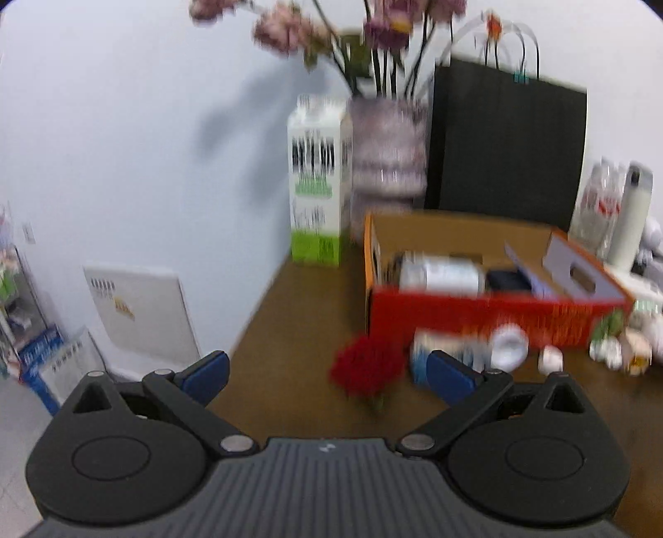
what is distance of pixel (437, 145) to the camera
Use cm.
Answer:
Close to 43.8cm.
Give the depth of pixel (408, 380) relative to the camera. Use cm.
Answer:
Somewhere near 25.5cm.
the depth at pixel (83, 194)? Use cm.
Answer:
It's 66.2cm away.
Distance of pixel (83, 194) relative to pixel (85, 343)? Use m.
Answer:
Around 0.636m.
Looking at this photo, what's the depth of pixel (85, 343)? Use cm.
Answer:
About 94.1cm from the camera.
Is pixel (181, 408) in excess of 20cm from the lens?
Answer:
no
